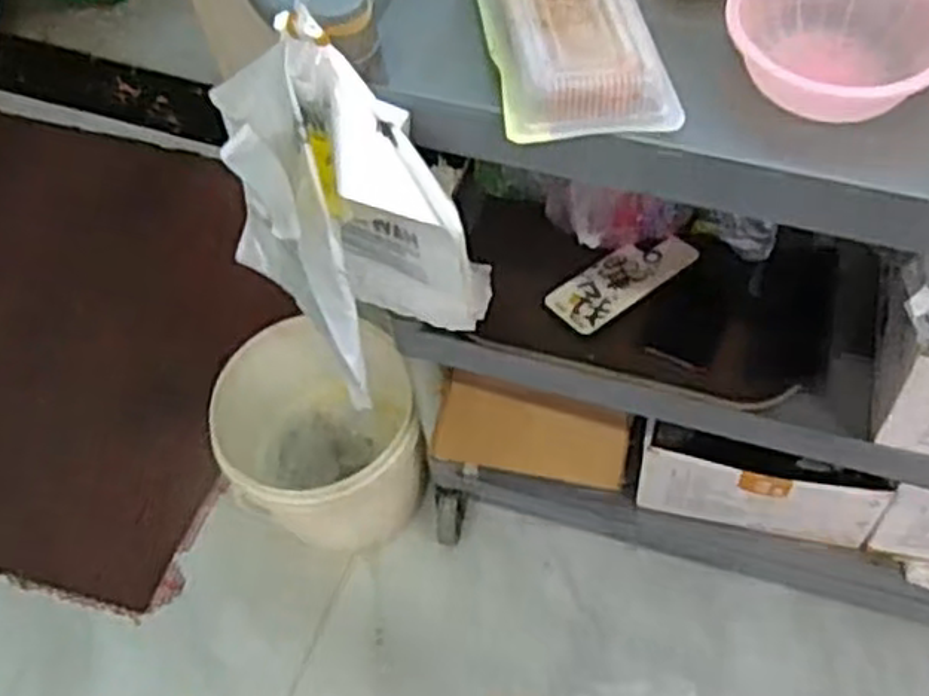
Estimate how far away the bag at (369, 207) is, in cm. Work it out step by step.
Edges: (254, 59), (474, 330)
Real size: about 27.4 cm
Apparent size = sqrt((474 - 254)^2 + (330 - 59)^2) = 349 px
Focal length: about 970 px
Depth = focal length * real size / apparent size = 970 * 27.4 / 349 = 76.2 cm
